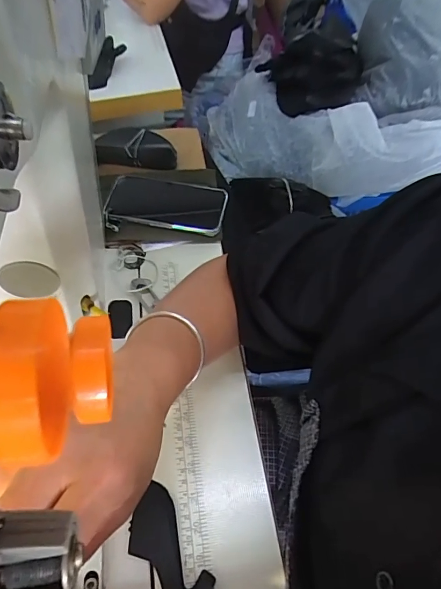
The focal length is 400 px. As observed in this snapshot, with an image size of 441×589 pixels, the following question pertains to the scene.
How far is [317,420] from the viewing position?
302 millimetres

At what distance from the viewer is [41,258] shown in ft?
1.021

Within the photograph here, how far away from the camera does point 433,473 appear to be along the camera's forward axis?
210mm

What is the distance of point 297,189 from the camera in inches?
29.56

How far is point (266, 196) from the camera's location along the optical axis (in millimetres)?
729

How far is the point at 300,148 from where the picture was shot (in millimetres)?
779

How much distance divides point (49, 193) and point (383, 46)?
78.8cm

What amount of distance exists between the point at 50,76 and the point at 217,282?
20.2 centimetres

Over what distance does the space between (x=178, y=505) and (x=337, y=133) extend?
637 millimetres

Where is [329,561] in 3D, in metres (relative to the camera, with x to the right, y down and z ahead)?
(0.070, 0.172, 0.255)

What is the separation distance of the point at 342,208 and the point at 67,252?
2.168 feet

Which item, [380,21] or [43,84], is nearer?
[43,84]

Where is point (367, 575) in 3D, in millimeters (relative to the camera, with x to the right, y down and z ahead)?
(86, 165, 232)

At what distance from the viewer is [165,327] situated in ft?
1.004

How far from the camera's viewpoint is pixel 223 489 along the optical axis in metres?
0.373

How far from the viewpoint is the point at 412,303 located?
23.9 cm

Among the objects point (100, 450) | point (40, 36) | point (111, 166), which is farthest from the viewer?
point (111, 166)

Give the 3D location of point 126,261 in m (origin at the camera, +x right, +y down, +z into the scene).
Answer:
(-0.124, -0.043, 0.521)

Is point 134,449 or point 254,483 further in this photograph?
point 254,483

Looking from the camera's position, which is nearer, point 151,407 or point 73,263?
point 151,407

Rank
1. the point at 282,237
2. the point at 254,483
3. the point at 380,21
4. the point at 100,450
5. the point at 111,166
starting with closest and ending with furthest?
the point at 100,450 → the point at 254,483 → the point at 111,166 → the point at 282,237 → the point at 380,21

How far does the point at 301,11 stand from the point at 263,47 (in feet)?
0.683

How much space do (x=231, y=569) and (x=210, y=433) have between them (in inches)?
4.55
